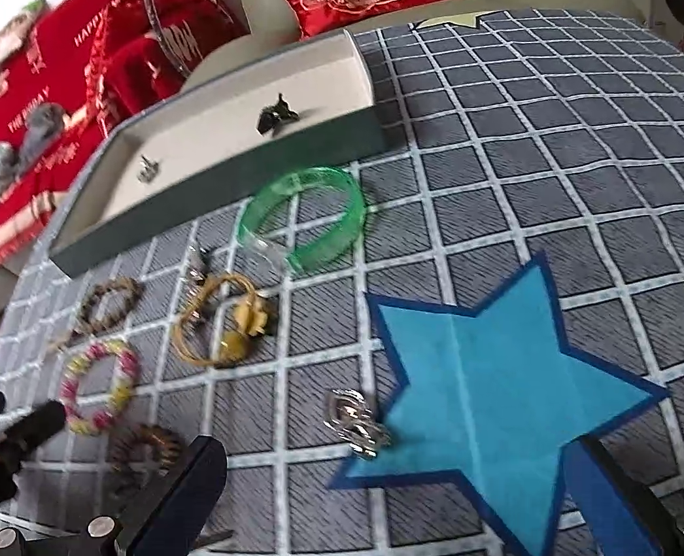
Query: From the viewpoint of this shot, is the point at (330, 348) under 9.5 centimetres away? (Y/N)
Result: N.
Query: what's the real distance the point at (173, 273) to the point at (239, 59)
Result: 684 millimetres.
